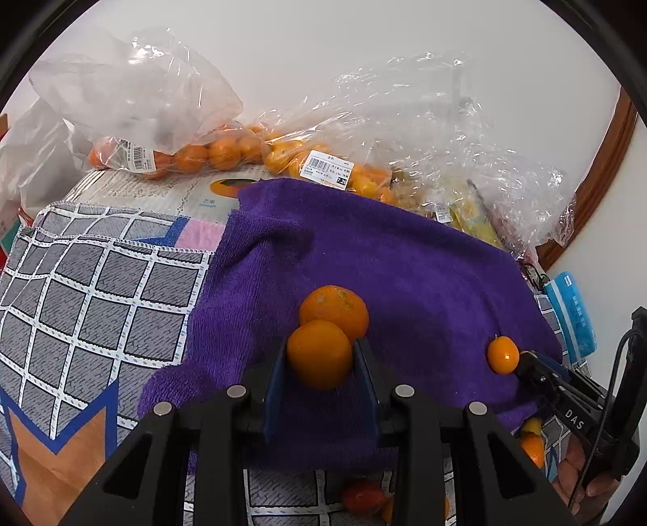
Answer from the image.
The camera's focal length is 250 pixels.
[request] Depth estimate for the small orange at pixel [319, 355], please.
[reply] 103mm.
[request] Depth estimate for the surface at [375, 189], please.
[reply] 264mm.
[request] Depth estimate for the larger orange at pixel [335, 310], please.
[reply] 138mm.
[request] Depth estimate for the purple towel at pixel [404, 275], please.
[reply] 223mm.
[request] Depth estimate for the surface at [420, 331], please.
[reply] 186mm.
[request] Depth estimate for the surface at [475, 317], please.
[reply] 218mm.
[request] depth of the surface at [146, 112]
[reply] 126mm.
